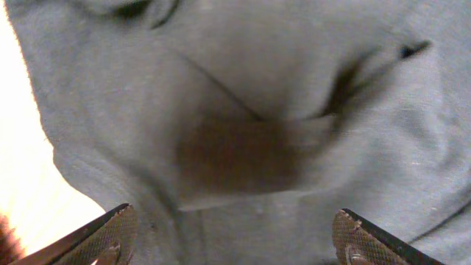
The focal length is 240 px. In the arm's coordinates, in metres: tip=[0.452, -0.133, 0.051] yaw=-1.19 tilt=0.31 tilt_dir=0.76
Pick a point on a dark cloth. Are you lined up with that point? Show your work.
Dark cloth: at (243, 115)
Going straight down, the gripper lands at: (245, 172)
Gap right in the picture ≈ -0.002 m
Gap up in the picture ≈ 0.036 m
Picture right, in the arm's axes = (cos(yaw), sin(yaw)) = (cos(-1.19), sin(-1.19)) = (0.372, -0.928)
Picture up, in the arm's axes = (-sin(yaw), cos(yaw)) = (0.928, 0.372)
Move = gap right × picture right + gap up × picture up = -0.002 × (0.372, -0.928) + 0.036 × (0.928, 0.372) = (0.033, 0.015) m
Target = tip + move = (0.452, -0.133) + (0.033, 0.015) = (0.485, -0.118) m
Length of the move = √(0.033² + 0.015²) = 0.036 m
Lined up (within 0.02 m)? 0.036 ≥ 0.02, so no
